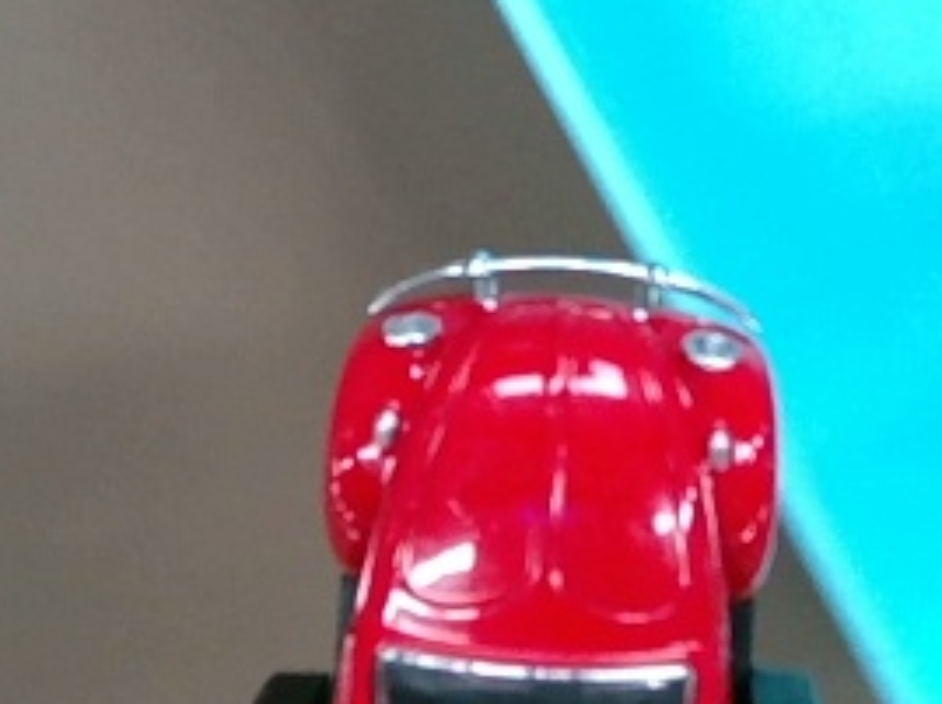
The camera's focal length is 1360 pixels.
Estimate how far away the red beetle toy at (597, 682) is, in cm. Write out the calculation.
Physical size ~ 3.8 cm
Edge pixels: (337, 669), (743, 690)
Apparent size = sqrt((743 - 337)**2 + (690 - 669)**2) = 407 px
Distance from the camera = focal length * physical size / apparent size = 1360 * 3.8 / 407 = 12.7 cm
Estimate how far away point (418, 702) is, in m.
0.12
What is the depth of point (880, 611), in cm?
34.9
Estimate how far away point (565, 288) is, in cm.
30.7
